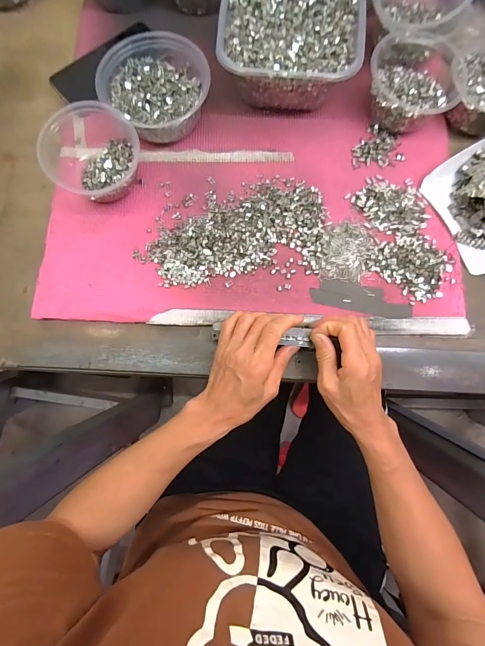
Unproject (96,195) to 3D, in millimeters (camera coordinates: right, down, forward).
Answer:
(-178, -156, 399)

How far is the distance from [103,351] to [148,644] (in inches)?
10.87

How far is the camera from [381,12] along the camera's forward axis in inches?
16.65

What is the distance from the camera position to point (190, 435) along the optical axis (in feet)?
1.13

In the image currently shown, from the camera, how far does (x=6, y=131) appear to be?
0.46 m

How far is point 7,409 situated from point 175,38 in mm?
962

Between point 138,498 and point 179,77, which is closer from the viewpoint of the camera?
point 138,498

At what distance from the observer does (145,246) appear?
16.35 inches

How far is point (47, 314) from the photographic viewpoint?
39.7 cm

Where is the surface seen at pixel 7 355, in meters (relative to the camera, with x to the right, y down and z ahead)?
(-0.288, 0.040, 0.402)

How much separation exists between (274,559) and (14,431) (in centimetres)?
102.6

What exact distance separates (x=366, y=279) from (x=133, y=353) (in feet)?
0.99

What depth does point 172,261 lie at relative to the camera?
0.41 metres

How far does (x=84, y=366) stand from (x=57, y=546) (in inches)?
7.25

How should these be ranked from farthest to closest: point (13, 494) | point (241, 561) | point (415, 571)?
point (13, 494)
point (415, 571)
point (241, 561)

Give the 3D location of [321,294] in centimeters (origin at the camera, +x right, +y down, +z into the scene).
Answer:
(9.7, -3.5, 40.5)

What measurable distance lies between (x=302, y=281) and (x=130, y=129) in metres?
0.27

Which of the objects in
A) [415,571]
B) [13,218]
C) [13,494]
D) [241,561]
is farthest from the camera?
[13,494]

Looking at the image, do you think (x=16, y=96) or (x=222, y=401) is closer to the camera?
(x=222, y=401)

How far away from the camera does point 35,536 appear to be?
284 millimetres

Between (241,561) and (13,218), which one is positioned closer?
(241,561)

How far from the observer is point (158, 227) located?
421 millimetres

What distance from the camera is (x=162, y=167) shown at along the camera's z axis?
437 mm
